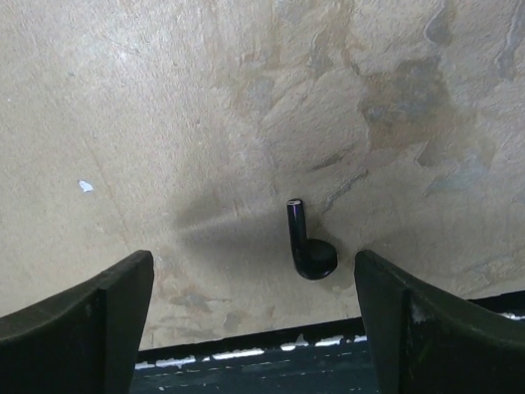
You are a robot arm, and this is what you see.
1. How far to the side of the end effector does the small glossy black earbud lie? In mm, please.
23mm right
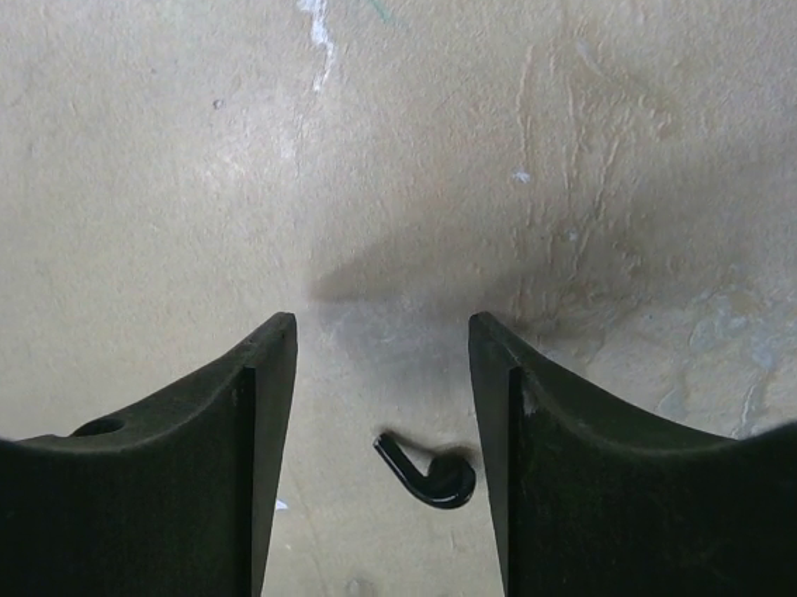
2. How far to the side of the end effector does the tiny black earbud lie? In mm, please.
21mm right
